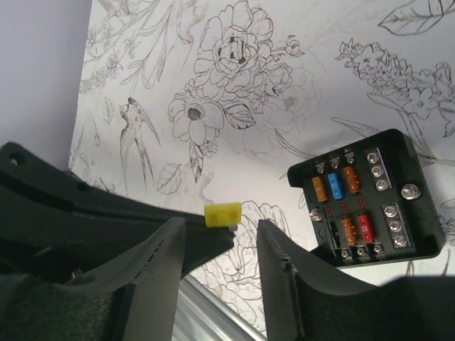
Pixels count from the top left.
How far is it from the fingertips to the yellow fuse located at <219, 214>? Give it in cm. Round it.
1
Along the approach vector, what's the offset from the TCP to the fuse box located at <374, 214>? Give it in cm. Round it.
4
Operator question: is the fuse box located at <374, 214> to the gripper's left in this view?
no
